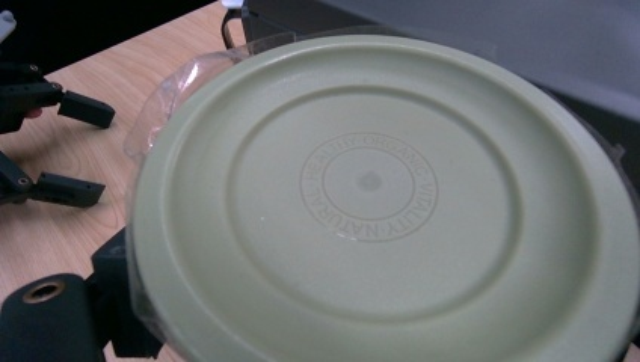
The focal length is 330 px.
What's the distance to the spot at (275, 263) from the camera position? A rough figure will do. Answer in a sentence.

The camera is 67 millimetres from the spot at (275, 263).

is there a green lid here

yes

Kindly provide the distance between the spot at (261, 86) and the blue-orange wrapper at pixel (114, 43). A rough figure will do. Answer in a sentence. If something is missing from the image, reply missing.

missing

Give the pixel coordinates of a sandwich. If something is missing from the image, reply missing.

missing

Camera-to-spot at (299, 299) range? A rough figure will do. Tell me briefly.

Around 62 millimetres.

